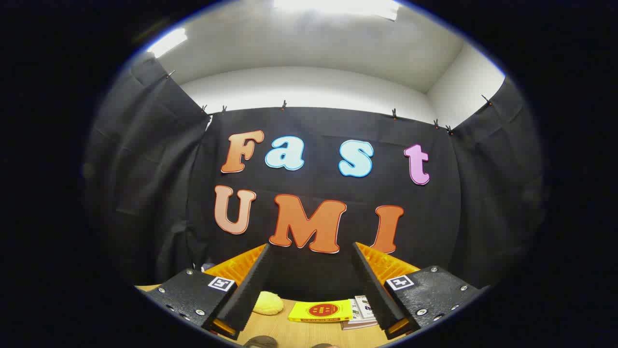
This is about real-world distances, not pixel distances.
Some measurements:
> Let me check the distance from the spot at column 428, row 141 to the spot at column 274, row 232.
1.205 meters.
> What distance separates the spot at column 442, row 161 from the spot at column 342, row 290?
1.109 meters.
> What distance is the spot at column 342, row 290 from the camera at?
0.622 meters.
